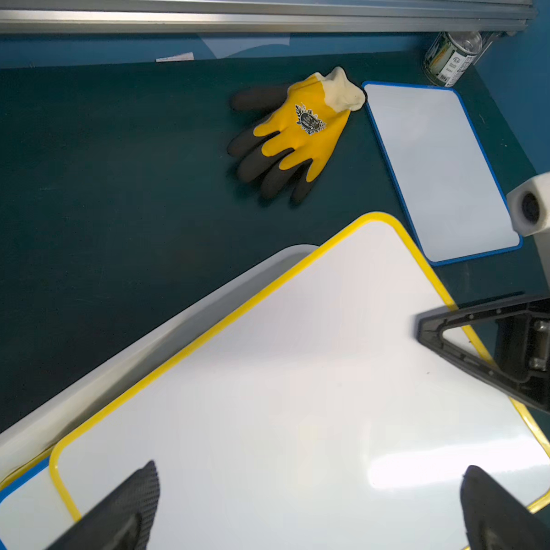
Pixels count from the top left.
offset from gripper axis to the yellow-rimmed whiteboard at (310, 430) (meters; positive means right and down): [0.002, 0.098]
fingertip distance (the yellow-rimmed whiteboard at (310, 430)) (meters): 0.135
